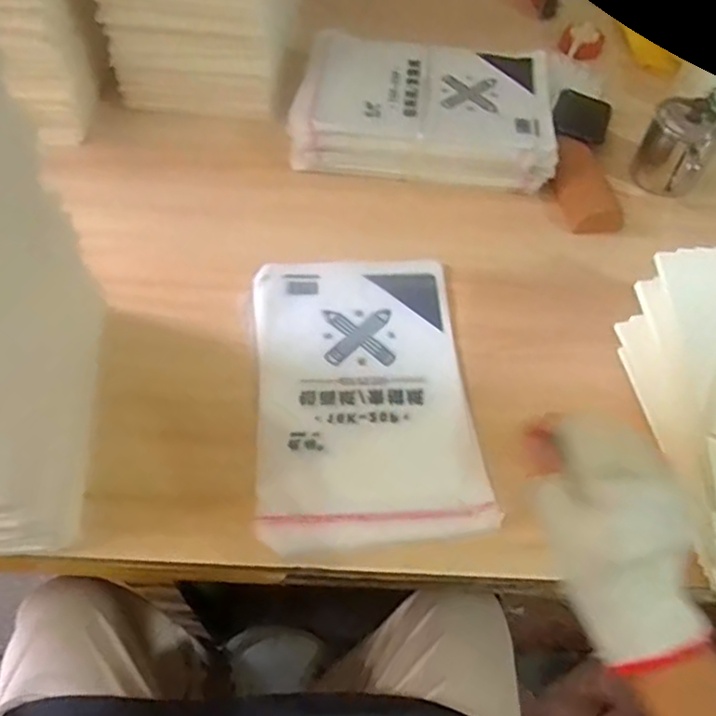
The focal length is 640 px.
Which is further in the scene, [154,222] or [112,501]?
[154,222]

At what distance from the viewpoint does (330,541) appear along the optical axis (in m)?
0.551

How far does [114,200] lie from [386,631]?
592mm

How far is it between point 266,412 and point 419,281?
23.4 centimetres

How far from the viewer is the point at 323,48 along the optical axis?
0.835 m

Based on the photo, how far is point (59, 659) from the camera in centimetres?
56.9

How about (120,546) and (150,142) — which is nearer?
(120,546)

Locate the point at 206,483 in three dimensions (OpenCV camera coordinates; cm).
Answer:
(-14.0, 11.7, 59.1)

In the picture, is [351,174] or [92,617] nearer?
[92,617]

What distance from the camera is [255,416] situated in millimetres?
621

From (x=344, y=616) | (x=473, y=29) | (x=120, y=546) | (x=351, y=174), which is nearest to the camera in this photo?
(x=120, y=546)

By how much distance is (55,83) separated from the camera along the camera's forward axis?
2.447 feet

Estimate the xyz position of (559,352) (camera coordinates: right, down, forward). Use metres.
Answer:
(0.213, -0.005, 0.674)

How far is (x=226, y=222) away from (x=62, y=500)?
40.4 cm

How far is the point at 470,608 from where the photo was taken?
63.1cm

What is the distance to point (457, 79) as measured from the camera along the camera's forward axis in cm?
82.8

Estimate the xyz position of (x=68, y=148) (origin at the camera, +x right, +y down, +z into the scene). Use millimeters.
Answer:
(-359, -260, 791)

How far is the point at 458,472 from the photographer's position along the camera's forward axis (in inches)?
23.41

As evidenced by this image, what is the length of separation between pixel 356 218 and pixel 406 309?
0.534 ft

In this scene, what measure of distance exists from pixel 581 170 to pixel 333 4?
18.38 inches

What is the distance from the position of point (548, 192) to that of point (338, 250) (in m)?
0.276

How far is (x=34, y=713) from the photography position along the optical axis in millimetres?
521

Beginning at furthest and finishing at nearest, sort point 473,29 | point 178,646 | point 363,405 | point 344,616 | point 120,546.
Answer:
point 344,616
point 473,29
point 178,646
point 363,405
point 120,546
